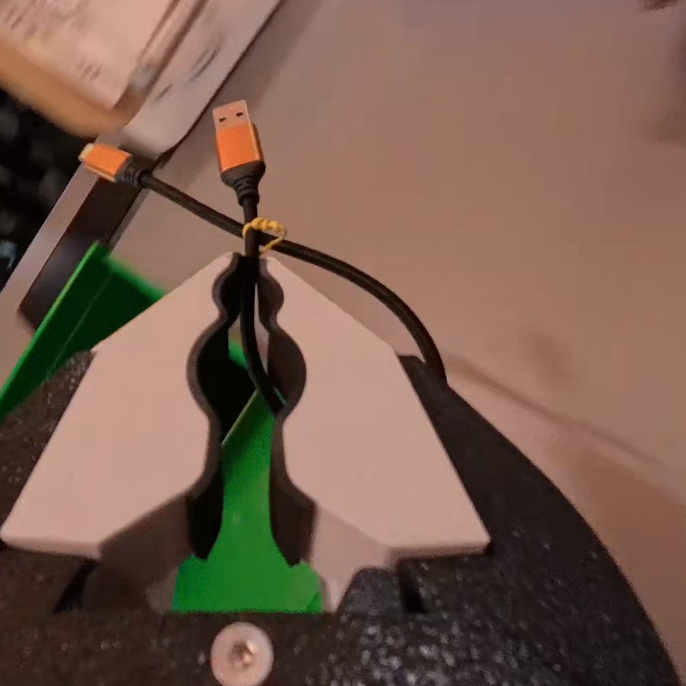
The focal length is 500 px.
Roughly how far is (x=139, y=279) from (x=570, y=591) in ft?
1.081

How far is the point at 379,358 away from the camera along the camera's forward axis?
99 millimetres

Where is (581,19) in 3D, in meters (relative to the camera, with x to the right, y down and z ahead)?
(0.156, -0.221, 0.364)

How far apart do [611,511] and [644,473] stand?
2.4 cm

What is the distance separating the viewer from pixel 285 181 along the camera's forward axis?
0.436 metres

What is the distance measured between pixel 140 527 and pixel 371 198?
1.176ft

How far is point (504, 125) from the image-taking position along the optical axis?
364 millimetres

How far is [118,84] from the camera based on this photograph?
1.314 ft

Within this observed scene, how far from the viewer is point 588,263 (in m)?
0.316

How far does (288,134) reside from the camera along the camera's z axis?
17.83 inches

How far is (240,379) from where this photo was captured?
369mm

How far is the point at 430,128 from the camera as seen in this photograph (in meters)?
0.389

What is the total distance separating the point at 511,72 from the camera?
374mm

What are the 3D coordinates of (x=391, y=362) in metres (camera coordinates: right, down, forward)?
(0.008, 0.003, 0.099)

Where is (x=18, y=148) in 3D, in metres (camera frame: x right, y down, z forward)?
(-1.302, -0.787, 1.753)

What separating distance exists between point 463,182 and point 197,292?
29.6 cm
